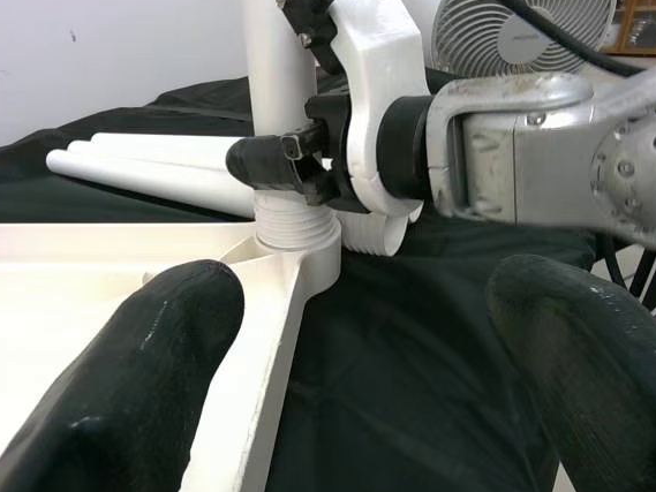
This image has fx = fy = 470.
Measured from the camera, the spot at <453, 151> is 0.182 metres away.
Measured from the camera, the spot at <85, 204> is 0.406 metres away.
The real-world distance between the spot at <532, 381> and the spot at <351, 301> is approximately 0.201 metres.
